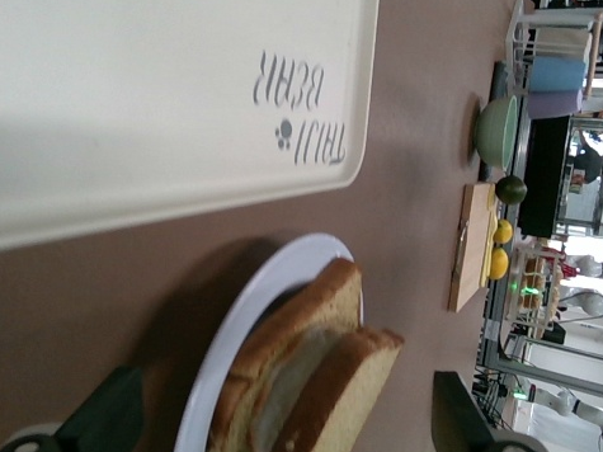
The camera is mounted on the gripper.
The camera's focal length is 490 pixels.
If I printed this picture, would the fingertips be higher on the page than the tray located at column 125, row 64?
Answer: No.
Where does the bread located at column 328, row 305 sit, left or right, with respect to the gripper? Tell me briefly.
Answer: It's right for the bread located at column 328, row 305.
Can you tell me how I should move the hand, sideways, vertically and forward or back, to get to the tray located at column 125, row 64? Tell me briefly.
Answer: Go 6.8 cm to the left, 11.9 cm up and 4.4 cm forward.
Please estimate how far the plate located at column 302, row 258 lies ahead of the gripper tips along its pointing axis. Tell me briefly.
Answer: 13.3 cm in the pointing direction.
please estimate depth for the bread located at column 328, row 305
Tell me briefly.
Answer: Around 30.9 cm.
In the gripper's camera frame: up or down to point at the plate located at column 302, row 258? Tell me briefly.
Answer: Up, in the image.
